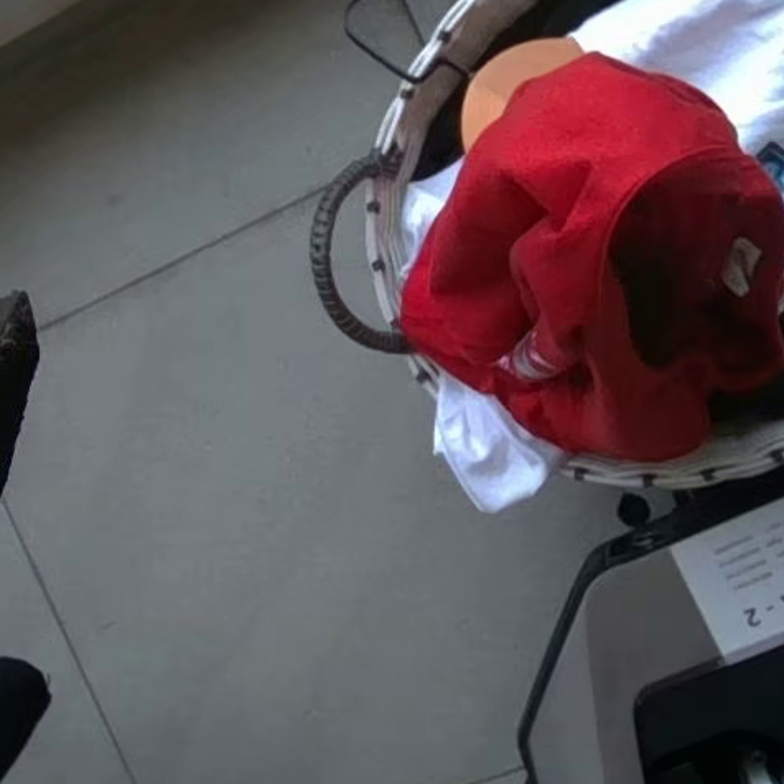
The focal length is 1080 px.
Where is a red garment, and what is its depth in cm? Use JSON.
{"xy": [582, 269], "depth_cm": 57.5}
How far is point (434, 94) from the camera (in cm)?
71.8
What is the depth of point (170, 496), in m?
1.141
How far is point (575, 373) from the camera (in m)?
0.626
